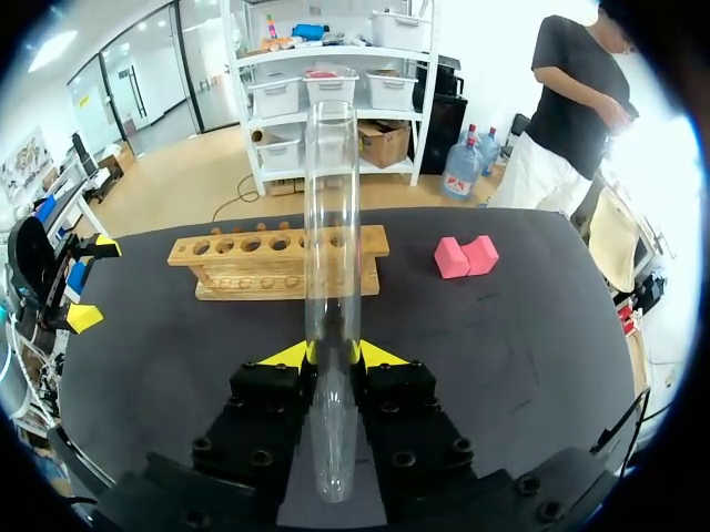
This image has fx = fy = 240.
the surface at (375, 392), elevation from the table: 17.2 centimeters.
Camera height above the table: 25.3 centimeters.
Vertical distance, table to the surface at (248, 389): 17.3 centimeters.
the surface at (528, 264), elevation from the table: 0.0 centimeters.
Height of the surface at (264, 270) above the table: 2.2 centimeters.
